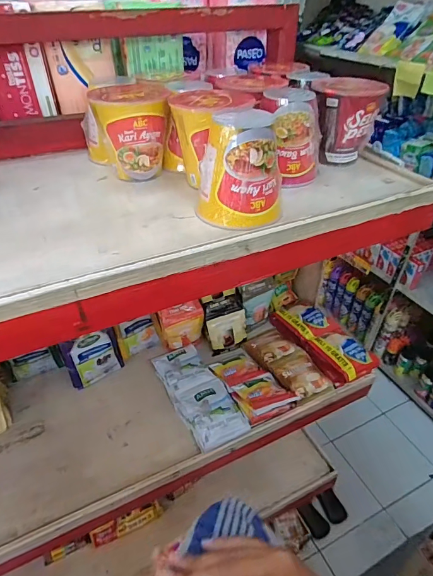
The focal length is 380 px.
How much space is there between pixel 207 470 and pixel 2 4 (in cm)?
77.2

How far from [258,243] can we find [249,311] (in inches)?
16.24

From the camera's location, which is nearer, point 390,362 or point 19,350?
point 19,350

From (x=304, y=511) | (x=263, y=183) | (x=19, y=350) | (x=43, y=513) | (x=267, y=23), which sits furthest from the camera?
(x=304, y=511)

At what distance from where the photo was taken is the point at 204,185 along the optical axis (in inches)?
16.90

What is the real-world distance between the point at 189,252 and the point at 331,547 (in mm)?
1385

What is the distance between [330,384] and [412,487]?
1.118 metres

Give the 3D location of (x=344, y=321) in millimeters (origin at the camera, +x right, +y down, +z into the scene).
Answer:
(697, 184, 2067)

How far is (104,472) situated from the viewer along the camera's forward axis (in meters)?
0.612

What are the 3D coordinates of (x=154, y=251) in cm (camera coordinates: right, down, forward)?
(-6.4, -3.9, 39.6)

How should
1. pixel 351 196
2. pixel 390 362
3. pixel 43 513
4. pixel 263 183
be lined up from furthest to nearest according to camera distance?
pixel 390 362 → pixel 43 513 → pixel 351 196 → pixel 263 183

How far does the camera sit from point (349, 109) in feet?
1.684

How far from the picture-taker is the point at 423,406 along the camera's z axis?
67.16 inches

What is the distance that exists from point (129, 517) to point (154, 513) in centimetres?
5.9

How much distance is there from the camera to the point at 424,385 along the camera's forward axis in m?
1.694

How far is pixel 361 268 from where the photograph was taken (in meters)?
1.820

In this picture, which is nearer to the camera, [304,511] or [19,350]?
[19,350]

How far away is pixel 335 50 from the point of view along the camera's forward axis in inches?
65.93

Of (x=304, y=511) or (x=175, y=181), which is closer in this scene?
(x=175, y=181)

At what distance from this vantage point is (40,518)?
22.17 inches

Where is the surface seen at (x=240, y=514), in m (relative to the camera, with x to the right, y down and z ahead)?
(0.024, 0.227, 0.380)

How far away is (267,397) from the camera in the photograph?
0.654 metres

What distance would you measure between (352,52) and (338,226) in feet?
4.960
